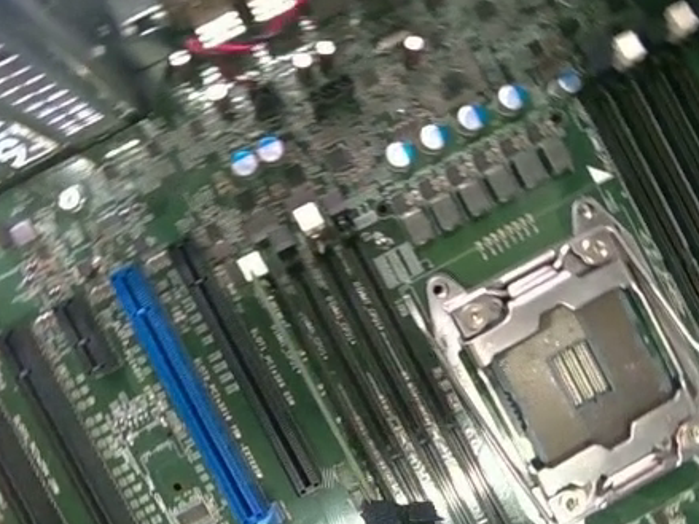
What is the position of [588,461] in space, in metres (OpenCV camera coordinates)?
(0.079, 0.066, 0.200)

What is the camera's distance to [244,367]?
0.644 feet

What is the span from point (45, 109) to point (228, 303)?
3.03 inches

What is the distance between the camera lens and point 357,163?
0.210m

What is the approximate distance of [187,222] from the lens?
8.20 inches

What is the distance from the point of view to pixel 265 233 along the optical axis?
20.0cm

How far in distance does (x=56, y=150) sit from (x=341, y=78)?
93mm

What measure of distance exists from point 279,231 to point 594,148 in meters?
0.110

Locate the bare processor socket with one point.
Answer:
(575, 381)

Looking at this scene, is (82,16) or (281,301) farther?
(281,301)

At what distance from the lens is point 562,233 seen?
20.9 cm

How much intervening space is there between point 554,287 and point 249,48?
0.412 feet

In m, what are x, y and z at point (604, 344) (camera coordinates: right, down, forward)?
(0.085, 0.028, 0.205)

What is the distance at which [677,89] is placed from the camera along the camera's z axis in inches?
8.21

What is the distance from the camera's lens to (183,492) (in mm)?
204

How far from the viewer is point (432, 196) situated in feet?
0.682
